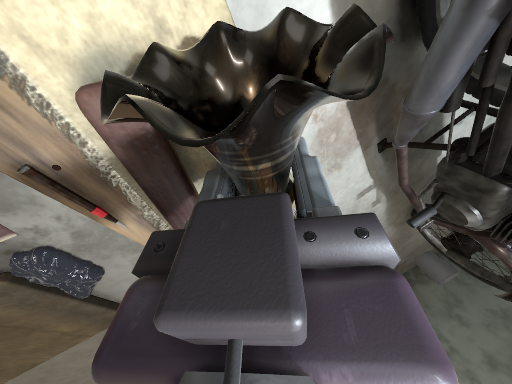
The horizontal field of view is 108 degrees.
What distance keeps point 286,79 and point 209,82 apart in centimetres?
8.7

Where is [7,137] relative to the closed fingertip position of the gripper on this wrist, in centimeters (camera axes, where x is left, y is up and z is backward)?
(22.4, 1.8, -0.7)

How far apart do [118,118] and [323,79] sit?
0.082 m

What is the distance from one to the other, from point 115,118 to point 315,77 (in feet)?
0.276

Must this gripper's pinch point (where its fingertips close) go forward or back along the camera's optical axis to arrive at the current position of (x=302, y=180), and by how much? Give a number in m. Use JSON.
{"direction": "back", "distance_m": 0.050}

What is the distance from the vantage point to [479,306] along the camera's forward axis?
1.836 meters

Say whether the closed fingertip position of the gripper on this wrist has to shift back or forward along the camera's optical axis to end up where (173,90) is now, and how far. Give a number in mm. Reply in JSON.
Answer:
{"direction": "back", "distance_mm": 60}

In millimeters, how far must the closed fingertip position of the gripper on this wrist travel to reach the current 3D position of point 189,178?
90

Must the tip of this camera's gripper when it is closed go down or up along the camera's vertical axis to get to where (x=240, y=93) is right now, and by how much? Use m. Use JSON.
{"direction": "up", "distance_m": 0.032}

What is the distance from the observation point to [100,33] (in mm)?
130

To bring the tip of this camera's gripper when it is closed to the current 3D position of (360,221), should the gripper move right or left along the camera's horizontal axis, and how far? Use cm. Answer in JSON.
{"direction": "right", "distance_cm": 3.2}

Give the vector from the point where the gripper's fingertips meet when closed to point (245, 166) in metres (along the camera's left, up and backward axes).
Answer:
(0.011, -0.017, 0.066)

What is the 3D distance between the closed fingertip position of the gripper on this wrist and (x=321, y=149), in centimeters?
56.1

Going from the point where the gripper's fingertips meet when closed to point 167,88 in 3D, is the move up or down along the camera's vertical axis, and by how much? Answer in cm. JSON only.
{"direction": "up", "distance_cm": 2.3}

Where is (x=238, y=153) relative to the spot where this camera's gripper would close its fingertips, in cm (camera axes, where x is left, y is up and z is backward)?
(1.4, -1.3, 7.7)

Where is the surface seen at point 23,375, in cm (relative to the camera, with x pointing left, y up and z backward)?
(104.2, -82.2, -82.8)

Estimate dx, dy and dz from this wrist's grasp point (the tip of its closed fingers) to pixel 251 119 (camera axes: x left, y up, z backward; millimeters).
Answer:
(8, -8, 101)

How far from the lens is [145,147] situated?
0.155m

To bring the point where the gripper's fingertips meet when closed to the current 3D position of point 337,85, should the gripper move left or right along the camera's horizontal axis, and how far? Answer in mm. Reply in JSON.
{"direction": "right", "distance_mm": 19}

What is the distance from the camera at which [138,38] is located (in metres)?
0.138
